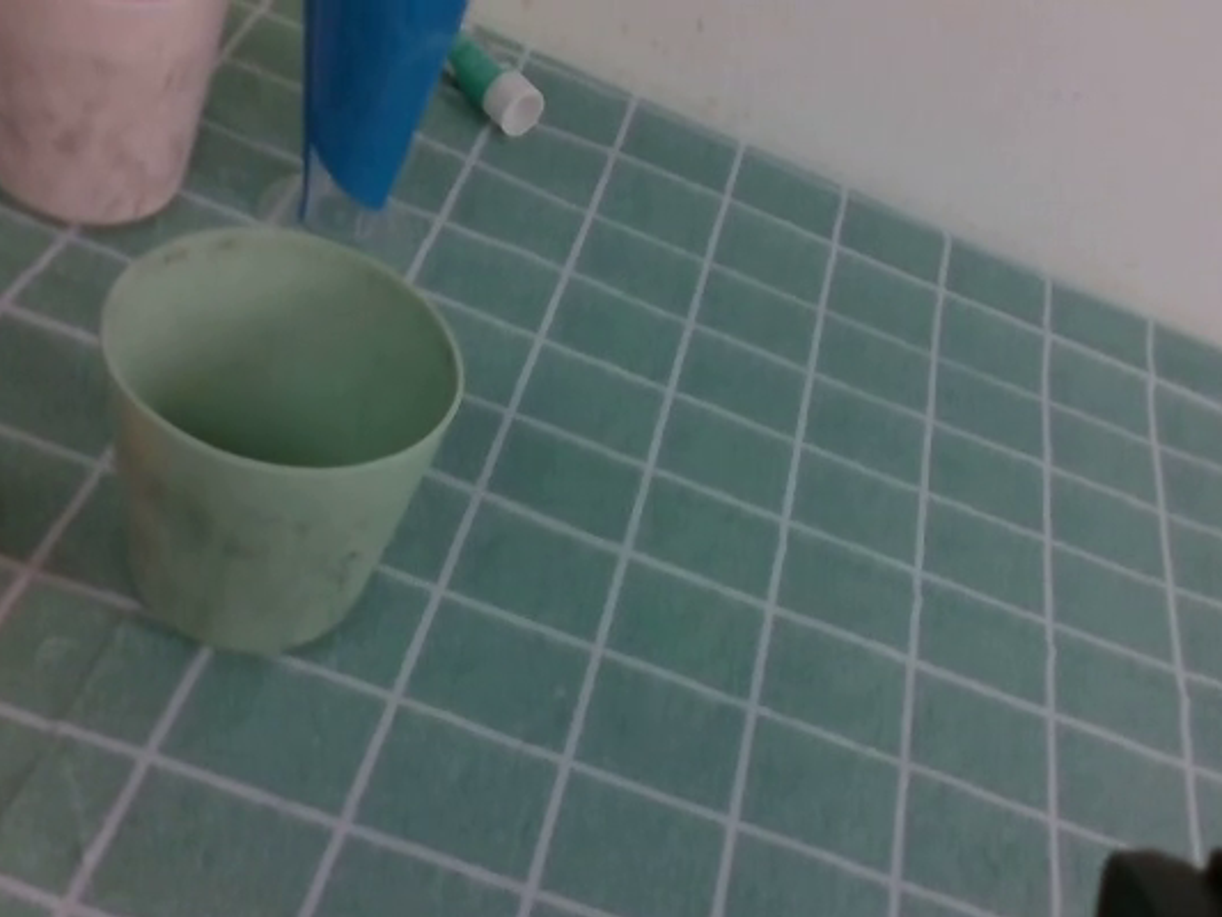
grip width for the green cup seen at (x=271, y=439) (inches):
2.9
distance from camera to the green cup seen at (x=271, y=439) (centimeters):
37.2
